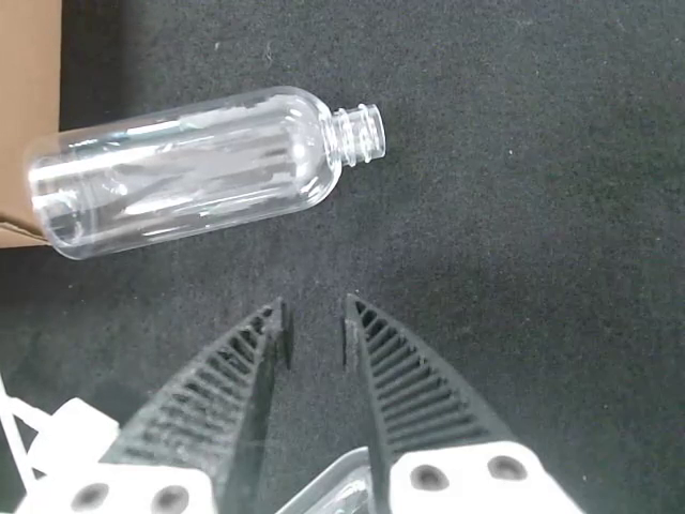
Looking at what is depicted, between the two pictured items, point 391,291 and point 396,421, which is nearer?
point 396,421

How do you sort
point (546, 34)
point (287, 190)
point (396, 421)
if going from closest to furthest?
point (396, 421)
point (287, 190)
point (546, 34)

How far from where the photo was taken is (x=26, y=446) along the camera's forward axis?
0.162 m

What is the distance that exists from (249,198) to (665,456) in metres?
0.171

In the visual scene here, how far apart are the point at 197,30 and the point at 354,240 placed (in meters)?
0.110

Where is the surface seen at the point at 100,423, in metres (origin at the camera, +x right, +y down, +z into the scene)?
(-0.079, 0.058, 0.162)

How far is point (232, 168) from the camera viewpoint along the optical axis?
15.3 cm

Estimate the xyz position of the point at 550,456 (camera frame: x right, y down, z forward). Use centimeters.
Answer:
(7.5, 7.3, 17.1)

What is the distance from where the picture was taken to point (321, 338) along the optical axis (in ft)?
0.582

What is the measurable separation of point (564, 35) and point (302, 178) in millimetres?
132

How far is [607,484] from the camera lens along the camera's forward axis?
17.0 cm

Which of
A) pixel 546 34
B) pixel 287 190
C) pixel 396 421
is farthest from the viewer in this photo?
pixel 546 34

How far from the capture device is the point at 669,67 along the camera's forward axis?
20.0 cm

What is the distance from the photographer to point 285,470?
16.9 centimetres

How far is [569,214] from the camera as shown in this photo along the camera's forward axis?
0.614 feet

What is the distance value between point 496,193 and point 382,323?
9.5 cm

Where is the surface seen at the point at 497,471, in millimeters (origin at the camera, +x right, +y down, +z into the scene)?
(25, 35, 77)

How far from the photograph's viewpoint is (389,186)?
0.189m

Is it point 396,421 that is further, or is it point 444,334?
point 444,334

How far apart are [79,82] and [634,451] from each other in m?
0.253

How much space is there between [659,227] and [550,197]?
43mm

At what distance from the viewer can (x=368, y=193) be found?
18.8 centimetres
